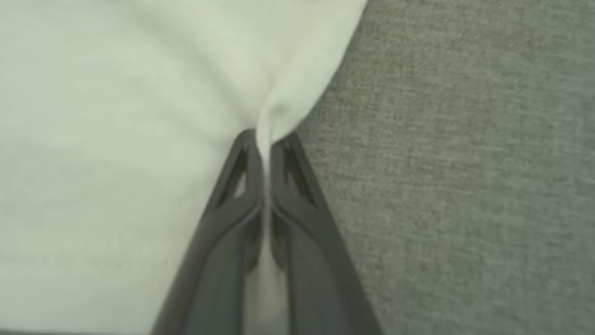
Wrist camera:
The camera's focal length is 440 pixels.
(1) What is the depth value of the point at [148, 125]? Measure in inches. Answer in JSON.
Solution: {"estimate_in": 3.5}
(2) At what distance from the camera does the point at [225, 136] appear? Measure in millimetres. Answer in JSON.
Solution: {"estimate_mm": 90}
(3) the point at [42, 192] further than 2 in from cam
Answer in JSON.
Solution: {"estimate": true}
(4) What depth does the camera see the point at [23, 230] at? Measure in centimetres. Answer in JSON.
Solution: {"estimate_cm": 8.2}
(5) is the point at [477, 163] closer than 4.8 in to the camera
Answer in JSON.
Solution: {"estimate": true}
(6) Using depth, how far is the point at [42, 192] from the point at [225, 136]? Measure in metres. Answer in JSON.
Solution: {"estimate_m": 0.038}
